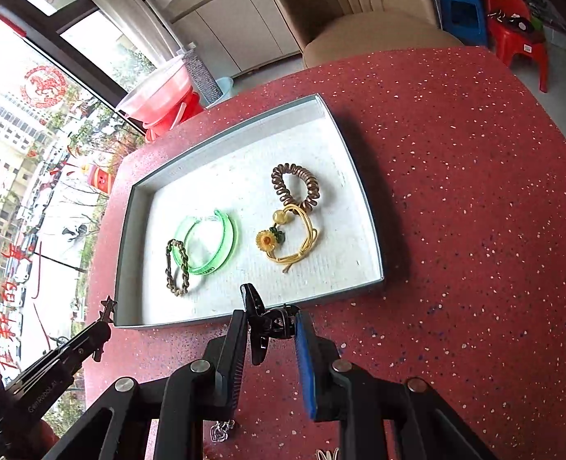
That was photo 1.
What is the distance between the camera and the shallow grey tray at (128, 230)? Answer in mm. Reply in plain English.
About 301mm.
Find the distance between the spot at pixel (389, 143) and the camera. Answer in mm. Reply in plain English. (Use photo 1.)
I'd say 232mm.
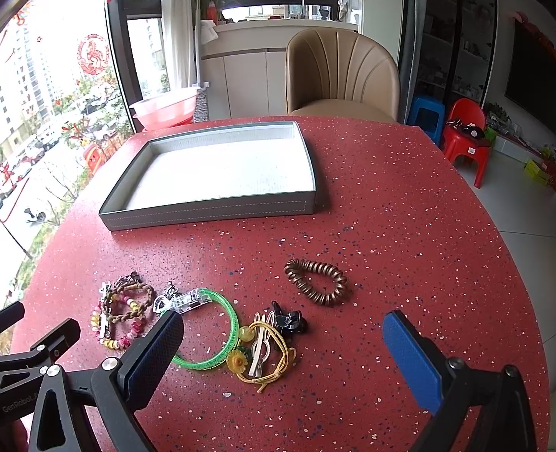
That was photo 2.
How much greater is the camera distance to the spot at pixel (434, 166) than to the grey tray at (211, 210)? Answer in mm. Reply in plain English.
About 106mm further away.
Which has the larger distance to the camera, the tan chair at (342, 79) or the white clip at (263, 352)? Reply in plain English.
The tan chair, by depth.
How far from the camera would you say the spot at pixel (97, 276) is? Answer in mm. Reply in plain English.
Looks like 229mm.
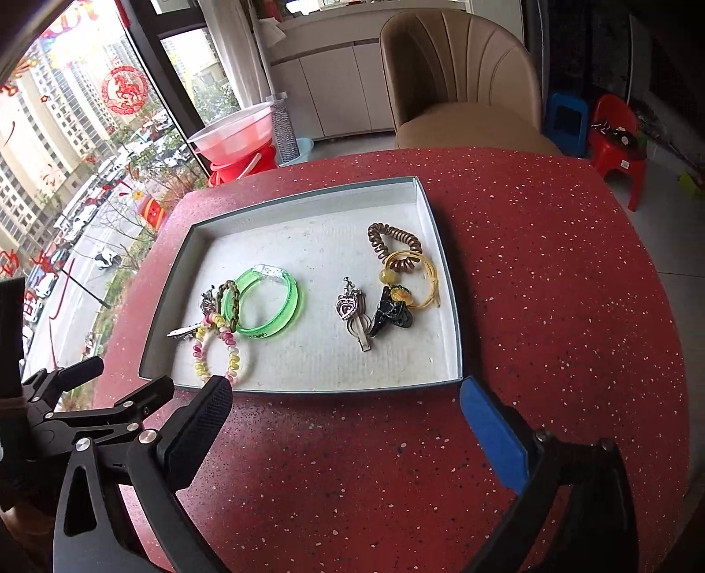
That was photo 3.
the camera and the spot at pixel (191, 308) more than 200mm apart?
yep
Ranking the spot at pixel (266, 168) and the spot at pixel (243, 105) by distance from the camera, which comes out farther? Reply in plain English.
The spot at pixel (243, 105), it's more distant.
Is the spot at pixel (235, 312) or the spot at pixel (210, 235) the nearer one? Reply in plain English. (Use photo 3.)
The spot at pixel (235, 312), it seems.
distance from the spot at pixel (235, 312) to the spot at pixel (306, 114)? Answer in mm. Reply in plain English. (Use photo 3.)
Straight line: 1538mm.
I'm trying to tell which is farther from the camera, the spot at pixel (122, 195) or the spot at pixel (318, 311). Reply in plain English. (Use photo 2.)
That's the spot at pixel (122, 195).
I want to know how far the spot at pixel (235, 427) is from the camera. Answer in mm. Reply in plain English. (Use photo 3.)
It's about 201mm away.
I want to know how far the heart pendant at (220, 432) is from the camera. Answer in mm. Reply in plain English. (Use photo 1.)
170mm from the camera.
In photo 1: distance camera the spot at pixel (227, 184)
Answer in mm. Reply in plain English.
It's about 288mm away.
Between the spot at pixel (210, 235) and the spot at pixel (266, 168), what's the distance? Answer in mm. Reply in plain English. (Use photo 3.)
Around 812mm.
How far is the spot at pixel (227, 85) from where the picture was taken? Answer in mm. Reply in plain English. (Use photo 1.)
Looks like 1325mm.
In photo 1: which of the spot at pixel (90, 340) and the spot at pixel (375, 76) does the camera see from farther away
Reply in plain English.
The spot at pixel (375, 76).
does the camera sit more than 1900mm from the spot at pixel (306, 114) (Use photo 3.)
nope
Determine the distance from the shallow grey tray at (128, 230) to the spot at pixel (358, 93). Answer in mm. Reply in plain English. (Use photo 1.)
They're about 352mm apart.
